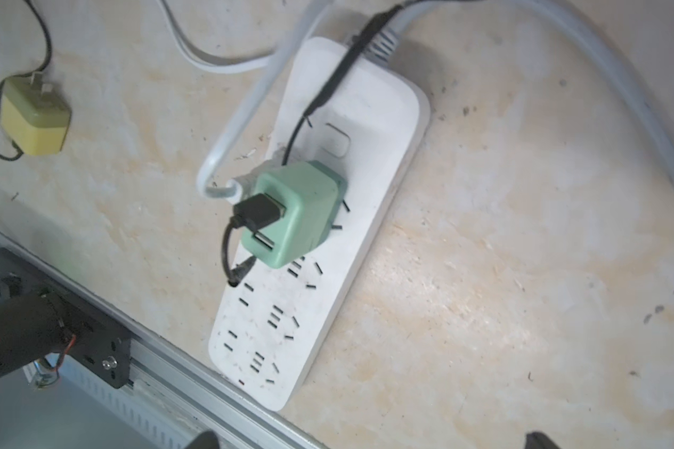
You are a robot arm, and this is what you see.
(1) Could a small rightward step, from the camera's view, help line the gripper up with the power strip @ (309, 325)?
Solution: No.
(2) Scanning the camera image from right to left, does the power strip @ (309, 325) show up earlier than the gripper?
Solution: No.
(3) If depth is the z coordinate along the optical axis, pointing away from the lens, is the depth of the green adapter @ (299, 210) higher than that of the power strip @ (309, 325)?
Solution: No.
